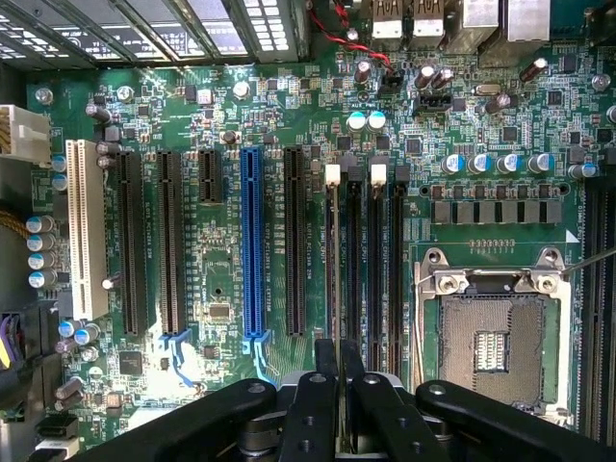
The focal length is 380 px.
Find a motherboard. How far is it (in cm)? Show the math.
Position in the image: (246, 214)
Edge pixels: (38, 253), (585, 231)
Apparent size = sqrt((585 - 38)^2 + (253 - 231)^2) = 547 px
Physical size ≈ 26.9 cm
Depth = focal length * physical size / apparent size = 380 * 26.9 / 547 = 18.7 cm
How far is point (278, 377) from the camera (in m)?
0.193
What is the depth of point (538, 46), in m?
0.156
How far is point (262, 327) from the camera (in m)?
0.184
